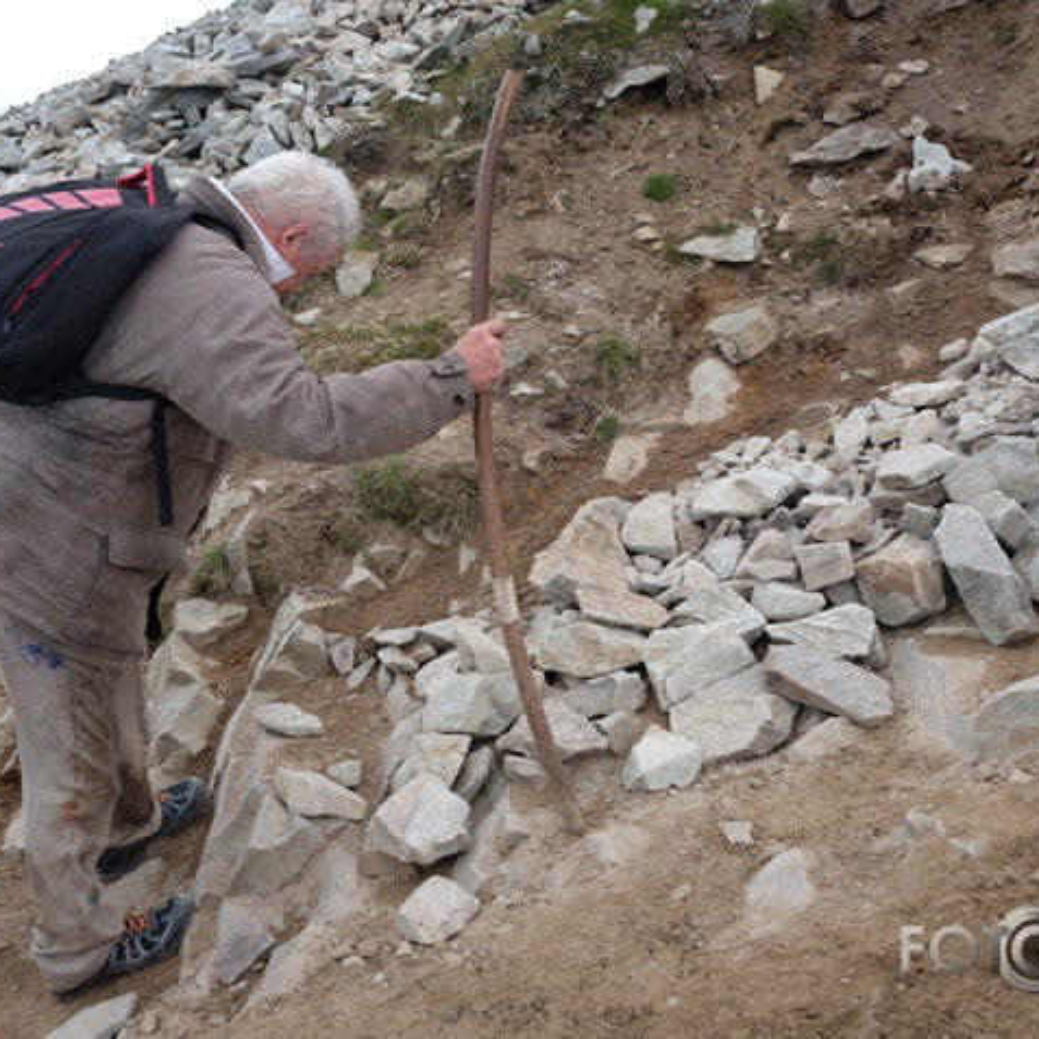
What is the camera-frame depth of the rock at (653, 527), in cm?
491.8
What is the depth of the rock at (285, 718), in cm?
469.9
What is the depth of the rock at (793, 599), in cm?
407.0
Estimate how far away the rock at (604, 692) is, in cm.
403.1
